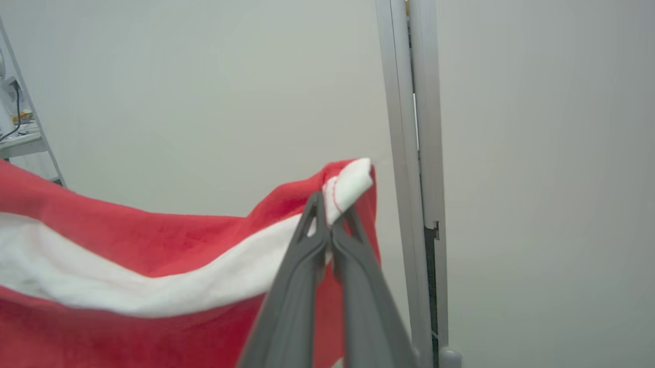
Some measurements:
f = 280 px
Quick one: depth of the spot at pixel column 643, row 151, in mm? Roughly 303 mm.
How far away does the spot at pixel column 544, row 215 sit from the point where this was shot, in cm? Roughly 36.5 cm.
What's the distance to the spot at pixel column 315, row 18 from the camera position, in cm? Roughly 38.1 cm.
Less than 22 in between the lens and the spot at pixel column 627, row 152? Yes.
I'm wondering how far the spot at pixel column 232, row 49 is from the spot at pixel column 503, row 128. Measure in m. Roughly 0.409 m.
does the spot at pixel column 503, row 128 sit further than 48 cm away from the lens No.
